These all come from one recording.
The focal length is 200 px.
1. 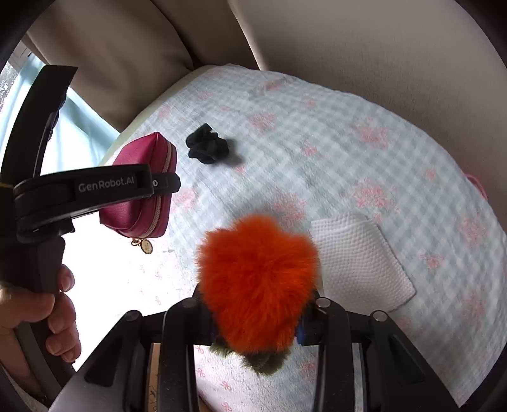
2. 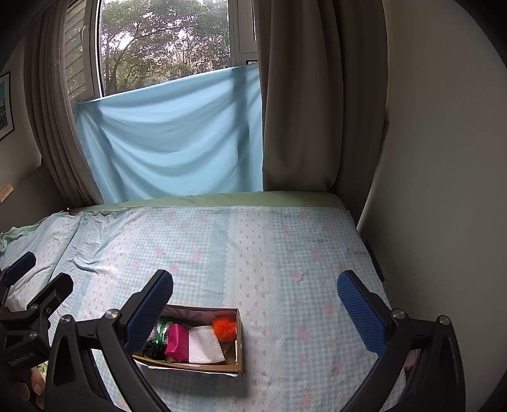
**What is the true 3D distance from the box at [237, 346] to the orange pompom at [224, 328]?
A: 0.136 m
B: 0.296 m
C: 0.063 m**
C

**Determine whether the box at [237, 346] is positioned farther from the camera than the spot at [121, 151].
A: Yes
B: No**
B

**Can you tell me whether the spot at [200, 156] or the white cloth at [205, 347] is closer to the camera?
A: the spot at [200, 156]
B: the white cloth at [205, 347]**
B

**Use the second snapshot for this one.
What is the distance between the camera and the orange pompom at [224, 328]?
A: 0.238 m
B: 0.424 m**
B

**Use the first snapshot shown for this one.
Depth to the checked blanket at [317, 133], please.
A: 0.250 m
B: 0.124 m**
A

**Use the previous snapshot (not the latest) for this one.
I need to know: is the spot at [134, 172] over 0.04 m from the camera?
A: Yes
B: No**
A

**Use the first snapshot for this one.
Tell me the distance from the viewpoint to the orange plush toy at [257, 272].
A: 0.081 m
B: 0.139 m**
A

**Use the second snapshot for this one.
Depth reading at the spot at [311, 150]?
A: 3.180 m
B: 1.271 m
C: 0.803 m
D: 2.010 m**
C

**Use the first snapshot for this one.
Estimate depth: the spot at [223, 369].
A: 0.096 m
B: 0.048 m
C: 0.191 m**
C

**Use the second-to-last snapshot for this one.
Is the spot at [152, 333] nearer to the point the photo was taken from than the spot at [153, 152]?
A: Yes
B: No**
A

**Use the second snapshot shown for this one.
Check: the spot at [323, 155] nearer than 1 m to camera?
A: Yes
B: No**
A

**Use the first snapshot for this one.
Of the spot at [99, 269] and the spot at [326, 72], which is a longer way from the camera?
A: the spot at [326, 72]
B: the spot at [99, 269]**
A

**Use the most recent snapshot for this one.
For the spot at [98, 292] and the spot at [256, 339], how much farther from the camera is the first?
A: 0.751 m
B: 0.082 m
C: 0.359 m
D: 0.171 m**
B

